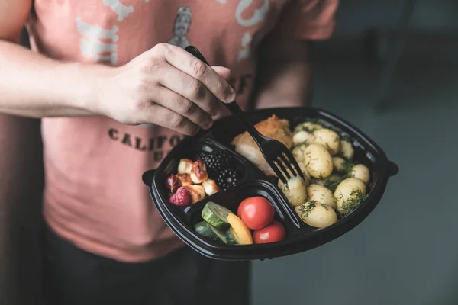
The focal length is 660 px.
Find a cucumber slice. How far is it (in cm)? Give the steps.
Location: (214, 233)
Edge pixels: (195, 226), (236, 242)
Span in the image = √((236 − 195)² + (242 − 226)²) = 44 px
Physical span ≈ 4.1 cm
Distance from the camera = focal length × physical span ÷ span in the image = 660 × 4.1 ÷ 44 = 61.5 cm
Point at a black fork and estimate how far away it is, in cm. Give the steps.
Location: (262, 142)
Edge pixels: (186, 47), (302, 178)
Span in the image = √((302 − 186)² + (178 − 47)²) = 175 px
Physical span ≈ 17.8 cm
Distance from the camera = focal length × physical span ÷ span in the image = 660 × 17.8 ÷ 175 = 67.1 cm
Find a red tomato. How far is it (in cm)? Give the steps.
Location: (256, 212)
Edge pixels: (237, 210), (274, 213)
Span in the image = √((274 − 237)² + (213 − 210)²) = 37 px
Physical span ≈ 3.6 cm
Distance from the camera = focal length × physical span ÷ span in the image = 660 × 3.6 ÷ 37 = 64.2 cm
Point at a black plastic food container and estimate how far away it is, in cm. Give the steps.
Location: (264, 187)
Edge pixels: (154, 201), (397, 171)
Span in the image = √((397 − 154)² + (201 − 171)²) = 245 px
Physical span ≈ 24.6 cm
Distance from the camera = focal length × physical span ÷ span in the image = 660 × 24.6 ÷ 245 = 66.3 cm
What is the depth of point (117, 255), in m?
0.849
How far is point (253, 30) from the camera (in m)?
0.750
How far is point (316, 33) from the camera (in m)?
0.833
